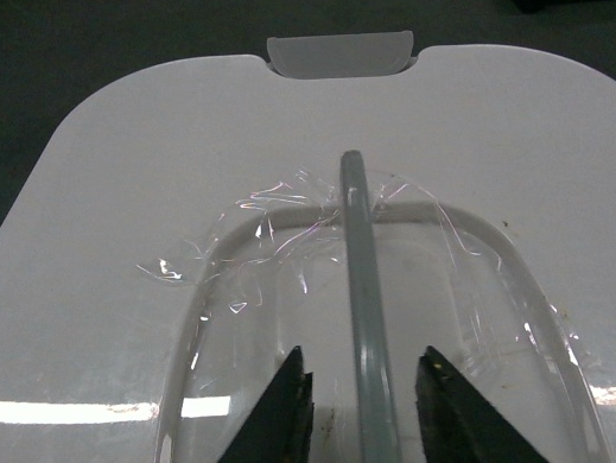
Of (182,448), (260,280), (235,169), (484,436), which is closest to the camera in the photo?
(484,436)

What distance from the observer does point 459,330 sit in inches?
4.95

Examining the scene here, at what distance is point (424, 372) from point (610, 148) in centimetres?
13.6

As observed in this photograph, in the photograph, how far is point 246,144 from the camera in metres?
0.180

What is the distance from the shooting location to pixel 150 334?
12.9 centimetres

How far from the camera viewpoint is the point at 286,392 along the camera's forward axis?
82mm

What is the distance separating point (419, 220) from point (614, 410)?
7.3 centimetres

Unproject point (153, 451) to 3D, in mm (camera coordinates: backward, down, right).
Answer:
(-107, 50, -35)

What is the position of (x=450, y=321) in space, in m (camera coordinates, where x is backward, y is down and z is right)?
(-0.128, 0.024, 0.039)

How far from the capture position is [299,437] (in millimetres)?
75

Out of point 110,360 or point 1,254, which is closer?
point 110,360

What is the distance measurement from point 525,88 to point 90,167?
0.176m

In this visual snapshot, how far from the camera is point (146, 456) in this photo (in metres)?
0.107

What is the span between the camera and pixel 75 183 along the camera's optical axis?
0.576 feet

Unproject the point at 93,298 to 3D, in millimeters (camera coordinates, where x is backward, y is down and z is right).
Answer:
(-138, 19, -62)

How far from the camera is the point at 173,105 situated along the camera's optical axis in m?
0.204

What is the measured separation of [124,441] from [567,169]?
16.2cm

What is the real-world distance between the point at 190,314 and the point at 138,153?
0.080m

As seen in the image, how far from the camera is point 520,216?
0.488 feet

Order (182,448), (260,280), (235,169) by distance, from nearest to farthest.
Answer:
(182,448), (260,280), (235,169)

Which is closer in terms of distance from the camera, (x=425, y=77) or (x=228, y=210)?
(x=228, y=210)

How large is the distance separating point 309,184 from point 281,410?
0.317 ft

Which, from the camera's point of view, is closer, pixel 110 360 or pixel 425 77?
pixel 110 360
